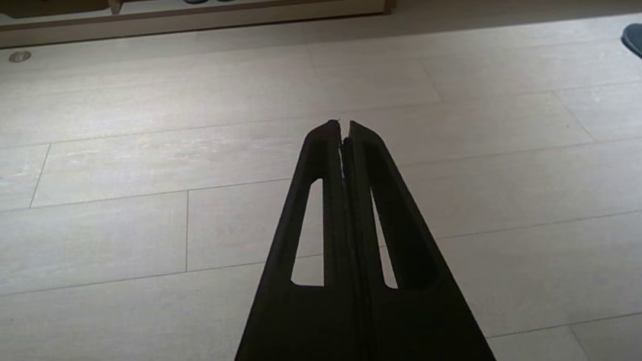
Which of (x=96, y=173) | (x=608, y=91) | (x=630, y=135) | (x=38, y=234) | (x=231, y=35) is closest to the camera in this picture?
(x=38, y=234)

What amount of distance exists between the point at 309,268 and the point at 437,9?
103.5 centimetres

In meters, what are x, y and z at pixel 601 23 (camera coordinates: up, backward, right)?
(0.470, -1.483, 0.834)

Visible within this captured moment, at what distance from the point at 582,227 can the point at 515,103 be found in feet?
1.271

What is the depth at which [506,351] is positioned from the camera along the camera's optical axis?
2.566 ft

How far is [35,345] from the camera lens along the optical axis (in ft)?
2.542

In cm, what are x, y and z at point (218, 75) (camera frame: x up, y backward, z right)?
(28.1, -129.1, -27.2)

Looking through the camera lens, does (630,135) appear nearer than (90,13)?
Yes

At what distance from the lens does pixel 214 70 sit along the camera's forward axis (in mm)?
1301

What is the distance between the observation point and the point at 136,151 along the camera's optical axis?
1.084 meters

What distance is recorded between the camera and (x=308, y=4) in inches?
56.95

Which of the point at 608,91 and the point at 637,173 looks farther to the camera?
the point at 608,91

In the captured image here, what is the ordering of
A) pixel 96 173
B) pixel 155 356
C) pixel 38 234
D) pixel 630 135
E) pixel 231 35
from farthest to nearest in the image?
pixel 231 35 > pixel 630 135 > pixel 96 173 > pixel 38 234 > pixel 155 356

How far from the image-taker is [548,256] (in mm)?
908

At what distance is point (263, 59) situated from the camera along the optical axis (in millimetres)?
1344

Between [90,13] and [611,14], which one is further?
[611,14]

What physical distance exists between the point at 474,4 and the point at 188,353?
133.3 centimetres

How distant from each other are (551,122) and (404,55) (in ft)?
1.372

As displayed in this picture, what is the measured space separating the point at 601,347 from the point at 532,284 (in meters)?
0.133

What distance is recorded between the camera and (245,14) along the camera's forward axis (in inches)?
56.29

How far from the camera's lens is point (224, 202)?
987 millimetres

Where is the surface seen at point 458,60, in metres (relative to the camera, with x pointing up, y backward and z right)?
(0.328, -1.349, 0.372)

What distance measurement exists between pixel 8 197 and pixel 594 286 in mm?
1122
